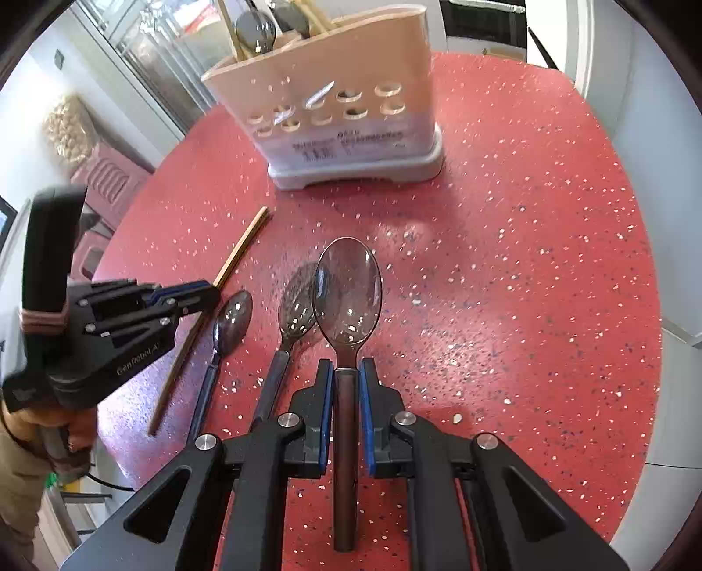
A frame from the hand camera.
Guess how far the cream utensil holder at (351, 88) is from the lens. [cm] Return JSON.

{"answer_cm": 12.8}

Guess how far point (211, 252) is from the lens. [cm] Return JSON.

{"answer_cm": 23.8}

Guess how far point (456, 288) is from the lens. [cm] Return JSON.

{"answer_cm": 15.7}

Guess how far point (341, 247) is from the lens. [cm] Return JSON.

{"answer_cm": 14.3}

